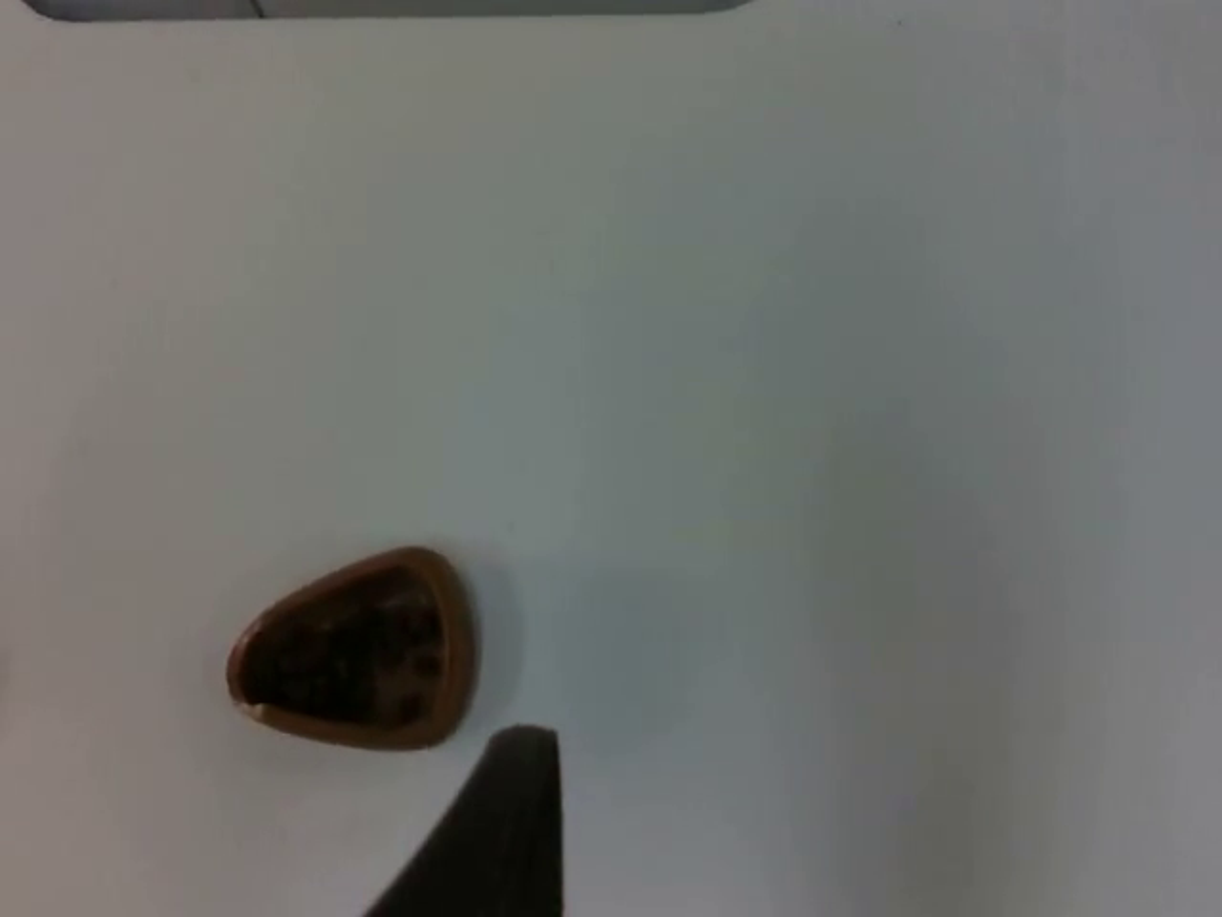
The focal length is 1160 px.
depth of the small brown teardrop-shaped cup - 17.6 inches
the small brown teardrop-shaped cup span across - 2.6 inches
the small brown teardrop-shaped cup span - 3.7 inches
